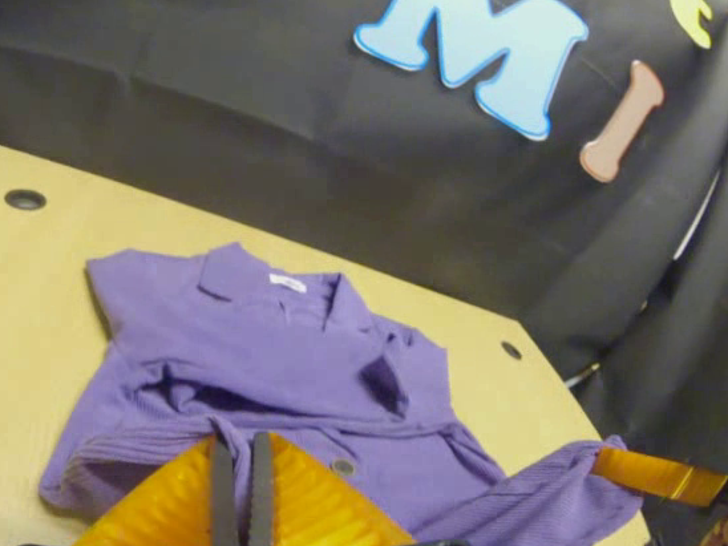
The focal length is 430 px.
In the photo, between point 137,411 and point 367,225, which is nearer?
point 137,411

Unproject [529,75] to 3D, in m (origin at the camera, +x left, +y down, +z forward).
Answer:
(-0.309, -0.365, 0.617)

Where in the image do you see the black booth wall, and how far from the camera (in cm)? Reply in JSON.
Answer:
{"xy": [242, 80], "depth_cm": 51.4}

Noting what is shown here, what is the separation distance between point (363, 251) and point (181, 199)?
1.090 ft

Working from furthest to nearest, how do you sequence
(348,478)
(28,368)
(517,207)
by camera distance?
(517,207), (348,478), (28,368)

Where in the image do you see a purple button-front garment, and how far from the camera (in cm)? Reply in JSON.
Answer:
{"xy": [269, 346], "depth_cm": 42.4}

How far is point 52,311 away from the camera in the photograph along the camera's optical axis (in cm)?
31.4

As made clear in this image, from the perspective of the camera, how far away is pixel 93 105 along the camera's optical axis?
0.48m

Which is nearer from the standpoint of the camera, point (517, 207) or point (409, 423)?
point (409, 423)

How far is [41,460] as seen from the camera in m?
0.20

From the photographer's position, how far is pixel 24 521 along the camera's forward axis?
15.6cm

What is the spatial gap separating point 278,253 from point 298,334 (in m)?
0.22

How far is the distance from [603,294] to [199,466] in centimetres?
101.0

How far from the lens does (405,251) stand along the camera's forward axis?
2.568ft

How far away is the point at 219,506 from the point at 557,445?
643 mm

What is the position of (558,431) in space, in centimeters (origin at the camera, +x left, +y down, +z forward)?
(-34.6, 29.0, 61.6)

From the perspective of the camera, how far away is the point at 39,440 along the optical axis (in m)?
0.21

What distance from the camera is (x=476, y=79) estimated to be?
0.61 metres

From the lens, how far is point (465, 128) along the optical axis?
656 mm
